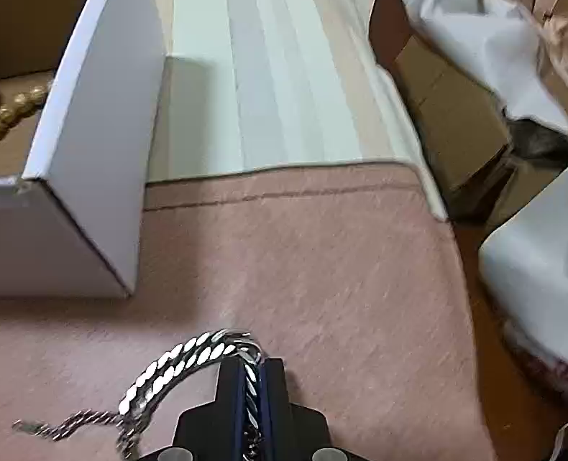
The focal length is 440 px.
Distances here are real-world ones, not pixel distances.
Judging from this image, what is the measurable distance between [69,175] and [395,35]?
947 mm

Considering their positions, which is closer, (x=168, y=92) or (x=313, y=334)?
(x=313, y=334)

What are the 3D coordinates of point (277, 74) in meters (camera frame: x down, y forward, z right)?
(-0.068, 0.185, -0.002)

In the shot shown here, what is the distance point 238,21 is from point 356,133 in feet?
0.294

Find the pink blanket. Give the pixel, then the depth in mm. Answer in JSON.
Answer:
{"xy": [326, 288], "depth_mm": 142}

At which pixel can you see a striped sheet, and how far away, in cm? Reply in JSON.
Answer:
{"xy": [276, 58], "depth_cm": 19.0}

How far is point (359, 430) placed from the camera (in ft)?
0.398

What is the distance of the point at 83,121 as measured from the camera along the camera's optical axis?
0.302 ft

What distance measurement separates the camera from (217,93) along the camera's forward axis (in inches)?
7.03

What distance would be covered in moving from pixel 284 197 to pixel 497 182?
481 millimetres

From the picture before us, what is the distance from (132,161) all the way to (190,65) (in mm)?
72

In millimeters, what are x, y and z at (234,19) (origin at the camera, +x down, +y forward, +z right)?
(-106, 204, -23)

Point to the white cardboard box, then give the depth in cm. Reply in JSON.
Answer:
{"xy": [82, 144], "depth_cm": 9.3}

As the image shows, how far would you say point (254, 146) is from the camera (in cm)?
16.6

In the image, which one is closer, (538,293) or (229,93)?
(229,93)

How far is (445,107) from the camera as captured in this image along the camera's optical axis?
59.3cm

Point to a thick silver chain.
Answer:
(175, 363)

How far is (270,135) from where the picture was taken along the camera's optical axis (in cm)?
16.9

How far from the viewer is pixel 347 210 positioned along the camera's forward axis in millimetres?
155

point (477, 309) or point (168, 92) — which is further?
point (477, 309)

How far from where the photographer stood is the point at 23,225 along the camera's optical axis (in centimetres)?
8.7

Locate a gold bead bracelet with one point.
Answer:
[3,130]
